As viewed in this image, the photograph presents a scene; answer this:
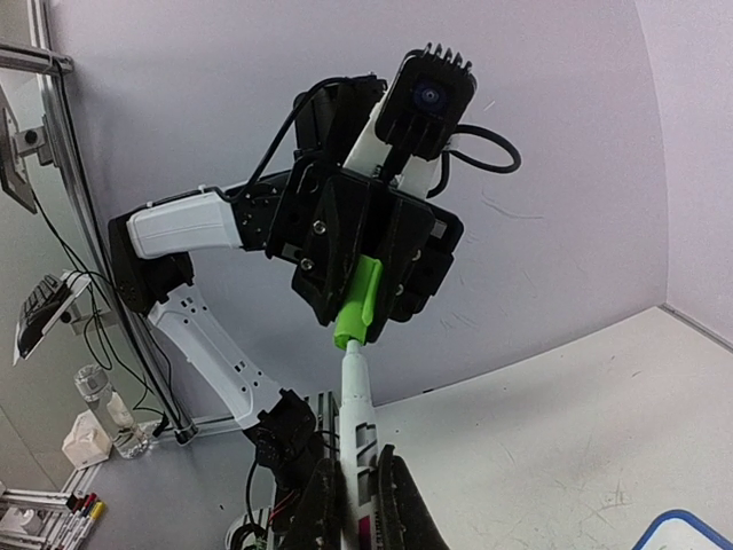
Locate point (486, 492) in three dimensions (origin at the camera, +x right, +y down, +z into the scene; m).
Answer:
(0.168, 0.281, 0.447)

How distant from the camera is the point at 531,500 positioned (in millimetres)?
410

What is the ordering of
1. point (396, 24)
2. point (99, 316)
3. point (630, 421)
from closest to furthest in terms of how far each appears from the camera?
point (630, 421)
point (396, 24)
point (99, 316)

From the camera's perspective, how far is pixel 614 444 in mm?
438

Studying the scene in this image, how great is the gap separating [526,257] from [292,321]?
42.5 centimetres

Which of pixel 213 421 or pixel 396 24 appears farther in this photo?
pixel 213 421

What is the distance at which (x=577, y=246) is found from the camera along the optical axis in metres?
0.66

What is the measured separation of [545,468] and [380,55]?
2.085ft

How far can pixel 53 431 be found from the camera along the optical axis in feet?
2.85

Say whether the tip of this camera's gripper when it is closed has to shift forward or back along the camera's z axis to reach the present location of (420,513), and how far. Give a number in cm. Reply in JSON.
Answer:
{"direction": "back", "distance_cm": 2.8}

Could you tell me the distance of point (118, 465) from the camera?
2.153 ft

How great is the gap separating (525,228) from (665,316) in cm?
38.6

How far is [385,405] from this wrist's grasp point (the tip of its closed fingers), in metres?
0.65

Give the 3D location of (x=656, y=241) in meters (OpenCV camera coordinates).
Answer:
(0.634, -0.077, 0.672)

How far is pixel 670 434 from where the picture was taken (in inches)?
15.92

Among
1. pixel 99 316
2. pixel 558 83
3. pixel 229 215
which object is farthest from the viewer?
pixel 99 316

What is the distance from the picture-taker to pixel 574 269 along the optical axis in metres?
0.67

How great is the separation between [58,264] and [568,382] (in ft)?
3.40

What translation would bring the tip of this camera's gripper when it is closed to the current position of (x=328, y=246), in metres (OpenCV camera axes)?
(-0.017, -0.066, 0.096)

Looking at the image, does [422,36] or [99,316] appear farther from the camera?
[99,316]

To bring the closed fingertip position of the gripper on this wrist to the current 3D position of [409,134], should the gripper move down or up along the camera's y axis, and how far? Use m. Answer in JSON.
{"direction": "up", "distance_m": 0.120}

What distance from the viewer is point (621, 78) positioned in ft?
1.85

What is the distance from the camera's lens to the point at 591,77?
0.56m

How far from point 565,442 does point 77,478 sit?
3.036ft

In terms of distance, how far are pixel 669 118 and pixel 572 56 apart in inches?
9.59

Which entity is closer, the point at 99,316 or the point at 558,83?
the point at 558,83

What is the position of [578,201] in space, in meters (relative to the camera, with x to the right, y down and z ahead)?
(0.401, -0.138, 0.633)
